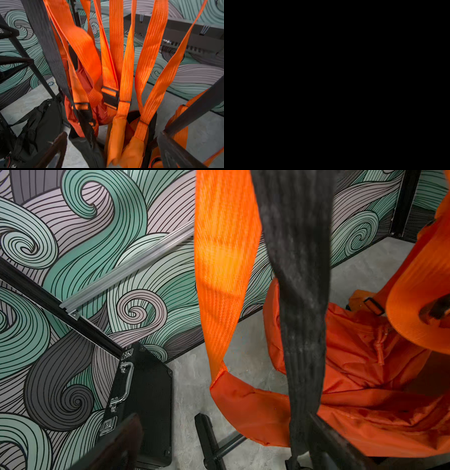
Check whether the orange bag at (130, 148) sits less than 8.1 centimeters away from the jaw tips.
no
